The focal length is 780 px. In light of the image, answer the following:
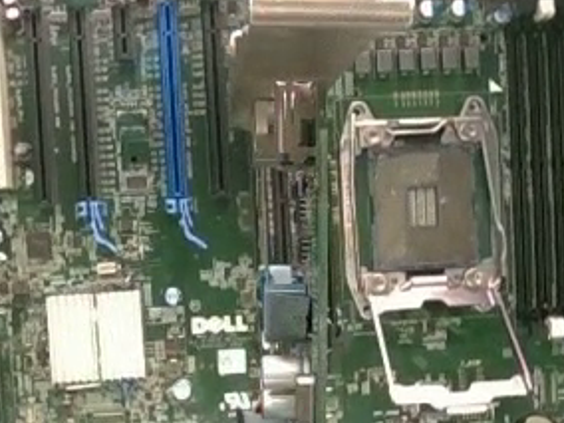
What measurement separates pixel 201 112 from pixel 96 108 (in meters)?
0.049

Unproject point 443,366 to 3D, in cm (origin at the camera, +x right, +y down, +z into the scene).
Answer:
(7.8, 7.5, 37.7)

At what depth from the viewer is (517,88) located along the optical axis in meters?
0.384

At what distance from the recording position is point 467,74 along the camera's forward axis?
1.261 ft

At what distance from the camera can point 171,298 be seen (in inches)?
14.34

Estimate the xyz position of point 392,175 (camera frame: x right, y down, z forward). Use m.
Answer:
(0.052, -0.016, 0.377)

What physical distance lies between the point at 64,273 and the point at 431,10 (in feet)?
0.695

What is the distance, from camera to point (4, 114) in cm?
35.8

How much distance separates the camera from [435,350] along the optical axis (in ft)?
1.236

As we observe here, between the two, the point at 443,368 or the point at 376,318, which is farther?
the point at 443,368

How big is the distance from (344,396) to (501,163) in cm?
13.5

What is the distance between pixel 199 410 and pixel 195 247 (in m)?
0.078

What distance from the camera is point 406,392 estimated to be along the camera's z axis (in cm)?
32.6

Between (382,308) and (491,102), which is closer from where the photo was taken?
(382,308)

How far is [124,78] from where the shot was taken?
37.0 centimetres

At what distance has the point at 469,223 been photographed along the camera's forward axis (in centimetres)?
37.9

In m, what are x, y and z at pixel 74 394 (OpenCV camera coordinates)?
(-0.098, 0.086, 0.359)

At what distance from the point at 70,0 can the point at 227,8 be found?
7.3cm

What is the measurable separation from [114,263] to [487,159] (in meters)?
0.183

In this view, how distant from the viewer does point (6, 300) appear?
35.9 centimetres
